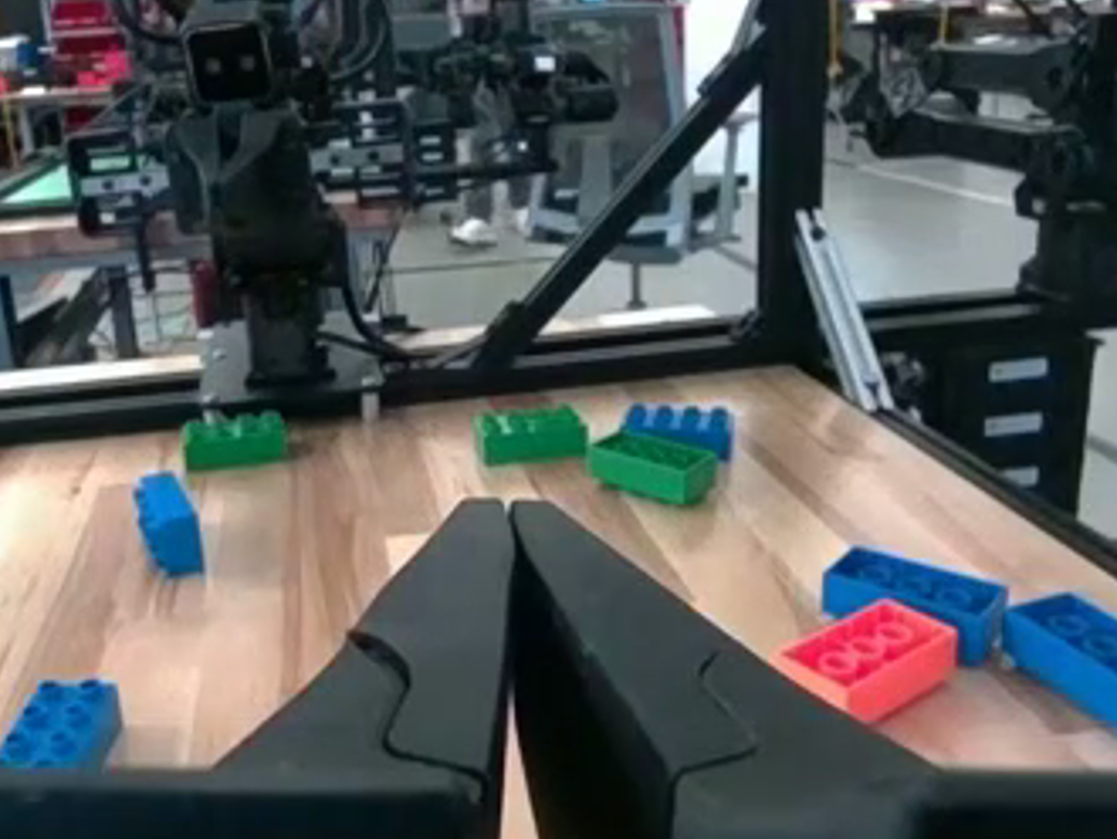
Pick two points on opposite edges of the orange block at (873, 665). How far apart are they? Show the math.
Actual size ≈ 3.6 cm
Opposite edges: (849, 616), (896, 710)
Size in the image = √((896 - 849)² + (710 - 616)²) = 105 px
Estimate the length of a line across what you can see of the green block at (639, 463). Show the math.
Actual size ≈ 6.9 cm
Opposite edges: (590, 449), (713, 484)
Size in the image = √((713 - 590)² + (484 - 449)²) = 128 px
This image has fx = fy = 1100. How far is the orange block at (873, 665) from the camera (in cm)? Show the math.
Depth = focal length × actual size / size in the image = 1100 × 3.6 / 105 = 37.7 cm
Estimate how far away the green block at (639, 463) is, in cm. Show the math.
Depth = focal length × actual size / size in the image = 1100 × 6.9 / 128 = 59.3 cm
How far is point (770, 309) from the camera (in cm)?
77.6
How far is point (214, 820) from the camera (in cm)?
3.5
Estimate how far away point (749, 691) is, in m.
0.068
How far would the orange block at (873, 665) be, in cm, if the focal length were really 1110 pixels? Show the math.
Depth = focal length × actual size / size in the image = 1110 × 3.6 / 105 = 38.1 cm
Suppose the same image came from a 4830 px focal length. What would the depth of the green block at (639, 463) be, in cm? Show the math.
Depth = focal length × actual size / size in the image = 4830 × 6.9 / 128 = 260.4 cm
